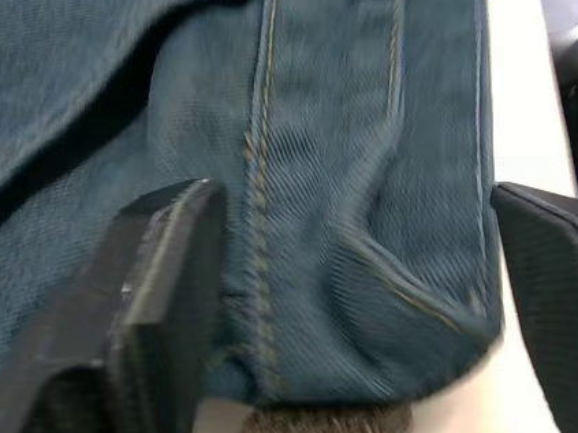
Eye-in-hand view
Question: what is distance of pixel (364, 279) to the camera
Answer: 10.0 cm.

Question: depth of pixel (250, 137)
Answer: 11.4 cm.

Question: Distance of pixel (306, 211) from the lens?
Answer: 11.0 cm.

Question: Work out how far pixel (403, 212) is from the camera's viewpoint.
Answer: 11.6 cm.

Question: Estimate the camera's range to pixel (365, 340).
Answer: 9.8 cm.

